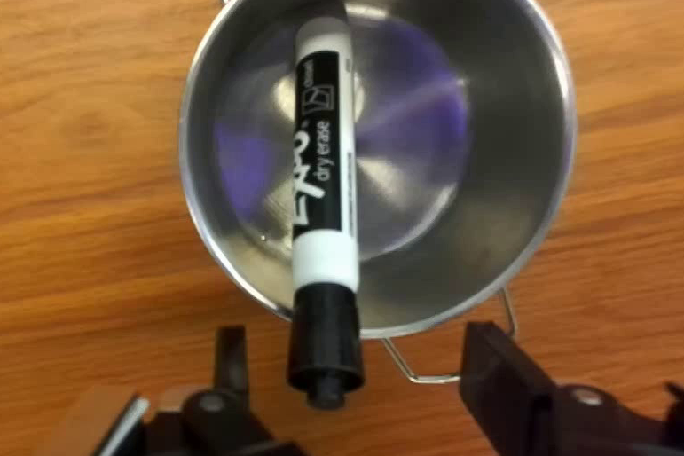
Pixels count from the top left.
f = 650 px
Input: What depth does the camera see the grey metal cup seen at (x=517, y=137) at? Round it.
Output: roughly 18 centimeters
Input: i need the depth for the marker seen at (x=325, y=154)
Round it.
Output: roughly 17 centimeters
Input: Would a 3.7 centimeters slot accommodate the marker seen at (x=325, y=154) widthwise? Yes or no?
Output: yes
